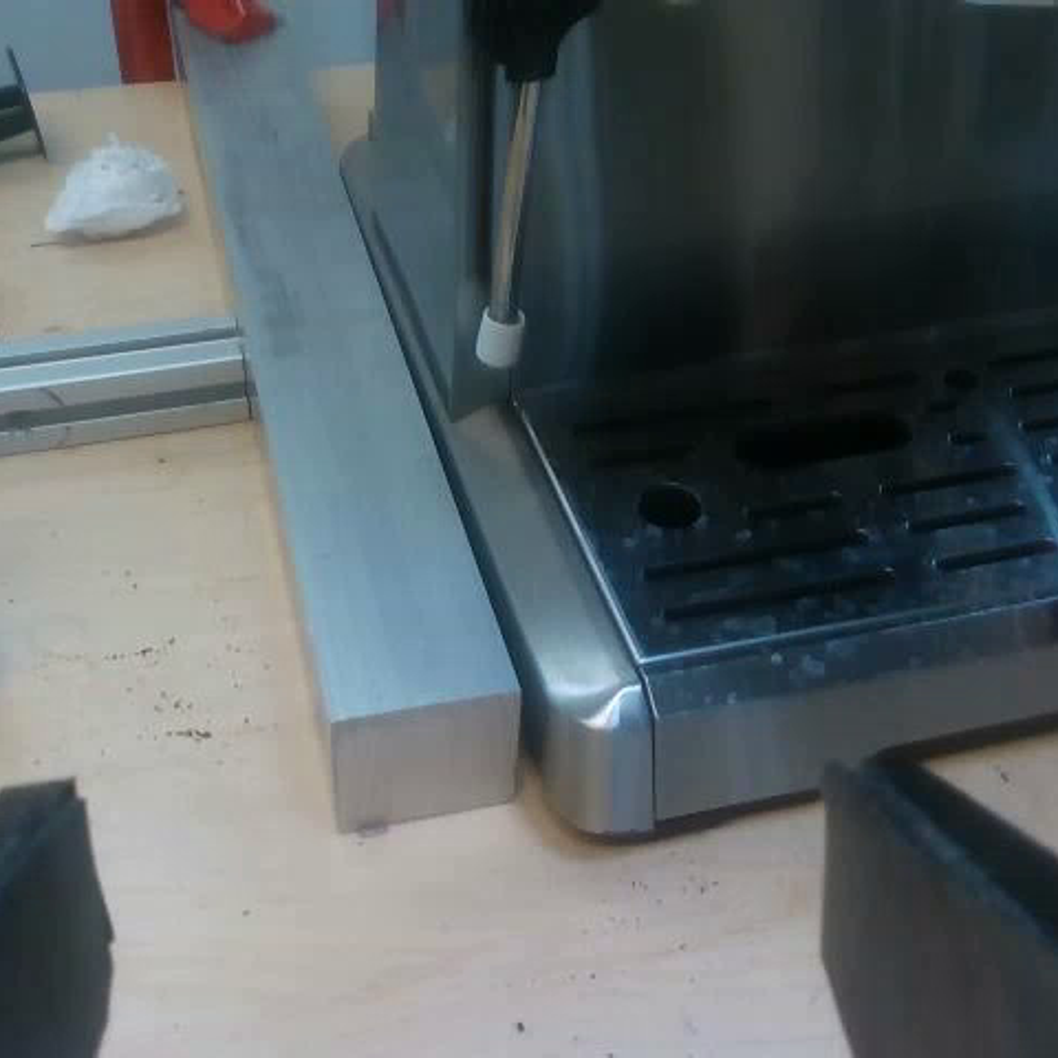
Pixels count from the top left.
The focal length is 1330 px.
[request] Could you tell me the width of the crumpled white tissue at [113, 192]? Answer in mm.
[reply] Probably around 51 mm.
[request] closer to camera: the aluminium bar at [347, 486] or the crumpled white tissue at [113, 192]?
[reply] The aluminium bar, by the look of it.
[request] Estimate how far the aluminium bar at [347, 486] lies from the espresso machine at [754, 333] in the physical scene. Answer in mm.
[reply] approx 139 mm
[request] Could you estimate how far the espresso machine at [754, 333] is from the camera? Answer in mm.
[reply] 423 mm or so.
